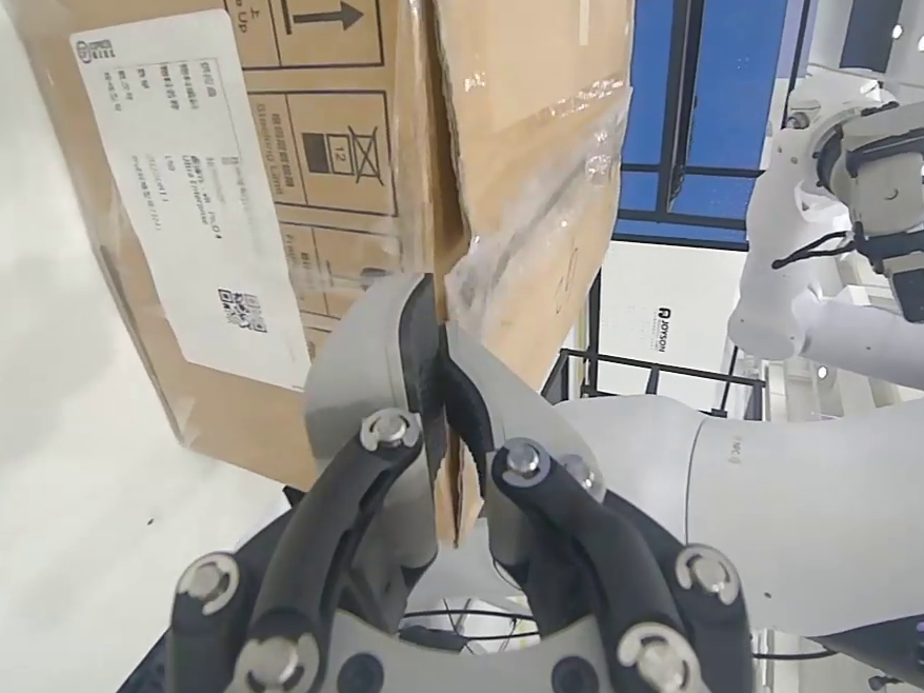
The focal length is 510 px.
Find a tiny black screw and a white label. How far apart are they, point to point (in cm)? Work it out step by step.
Tiny black screw: pixel (362, 672), depth ~ 6.1 cm
White label: pixel (166, 81), depth ~ 15.0 cm
Difference across the image ~ 14.1 cm
Depth difference = 15.0 - 6.1 = 8.9 cm
Distance = sqrt(difference across the image**2 + depth difference**2) = sqrt(14.1**2 + 8.9**2) = 16.7 cm
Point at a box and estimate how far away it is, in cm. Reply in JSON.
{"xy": [325, 35], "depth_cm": 12.3}
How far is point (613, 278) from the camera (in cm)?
363.0
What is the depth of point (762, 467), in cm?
48.1
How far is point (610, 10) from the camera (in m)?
0.279
